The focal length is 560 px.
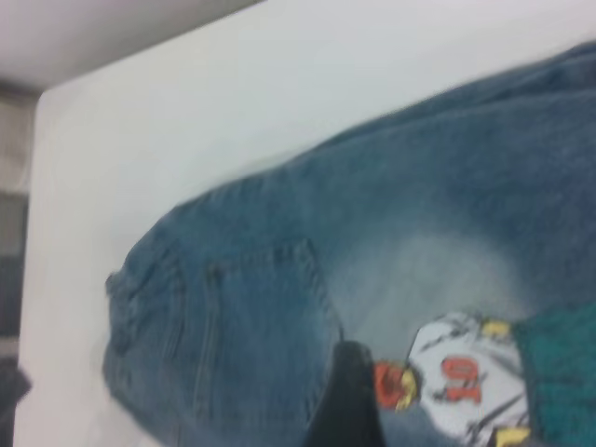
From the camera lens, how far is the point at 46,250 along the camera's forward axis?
666mm

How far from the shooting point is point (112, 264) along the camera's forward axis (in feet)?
1.810

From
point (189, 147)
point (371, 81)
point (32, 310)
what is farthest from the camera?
point (32, 310)

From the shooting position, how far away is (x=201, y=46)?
1.527 ft

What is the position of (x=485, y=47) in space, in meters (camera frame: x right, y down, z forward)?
(0.095, -0.089, 0.283)

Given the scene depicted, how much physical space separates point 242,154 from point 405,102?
14.3 cm

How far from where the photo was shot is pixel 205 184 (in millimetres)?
448

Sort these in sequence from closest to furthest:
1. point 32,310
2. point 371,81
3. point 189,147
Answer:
point 371,81
point 189,147
point 32,310

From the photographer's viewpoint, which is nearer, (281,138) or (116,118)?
(281,138)

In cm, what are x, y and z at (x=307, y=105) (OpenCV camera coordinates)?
(1.0, -8.1, 37.2)

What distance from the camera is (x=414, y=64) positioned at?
31.2cm

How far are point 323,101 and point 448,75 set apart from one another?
0.293ft

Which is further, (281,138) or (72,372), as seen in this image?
(72,372)

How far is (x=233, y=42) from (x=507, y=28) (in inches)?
8.78

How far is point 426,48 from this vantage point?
0.308 metres

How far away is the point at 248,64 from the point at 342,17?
3.59 inches

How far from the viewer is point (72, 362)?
60.4cm

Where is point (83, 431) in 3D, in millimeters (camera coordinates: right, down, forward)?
(-212, 206, 579)

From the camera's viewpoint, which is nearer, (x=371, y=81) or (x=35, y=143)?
(x=371, y=81)

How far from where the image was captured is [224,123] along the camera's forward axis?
0.435 metres

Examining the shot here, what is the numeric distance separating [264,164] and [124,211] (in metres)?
0.201

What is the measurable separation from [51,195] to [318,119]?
0.422 meters

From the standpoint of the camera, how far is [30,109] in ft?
2.392
